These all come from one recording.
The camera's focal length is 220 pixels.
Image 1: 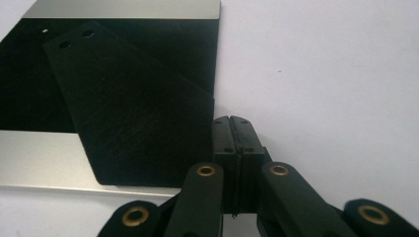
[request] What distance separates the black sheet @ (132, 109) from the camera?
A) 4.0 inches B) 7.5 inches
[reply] A
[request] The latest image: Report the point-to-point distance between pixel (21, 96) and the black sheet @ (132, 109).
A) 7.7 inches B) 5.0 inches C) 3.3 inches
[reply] C
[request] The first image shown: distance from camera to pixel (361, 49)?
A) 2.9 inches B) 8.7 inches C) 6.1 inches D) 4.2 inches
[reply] C
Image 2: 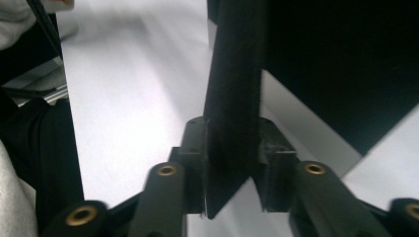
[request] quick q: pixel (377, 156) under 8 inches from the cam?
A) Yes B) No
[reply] A
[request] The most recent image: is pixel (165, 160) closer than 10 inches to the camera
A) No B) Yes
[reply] B
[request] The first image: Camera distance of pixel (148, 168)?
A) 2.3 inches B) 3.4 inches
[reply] B
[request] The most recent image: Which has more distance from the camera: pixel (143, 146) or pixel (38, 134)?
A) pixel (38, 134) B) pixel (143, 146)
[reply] A
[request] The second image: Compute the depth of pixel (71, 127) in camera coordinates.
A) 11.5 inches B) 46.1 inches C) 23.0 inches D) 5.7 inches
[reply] A
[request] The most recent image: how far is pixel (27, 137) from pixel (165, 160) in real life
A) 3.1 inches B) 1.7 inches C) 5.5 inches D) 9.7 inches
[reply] D
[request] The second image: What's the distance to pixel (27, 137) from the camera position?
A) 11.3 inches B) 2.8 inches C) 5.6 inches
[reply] A
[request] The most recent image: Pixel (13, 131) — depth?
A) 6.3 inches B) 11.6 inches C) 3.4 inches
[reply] B
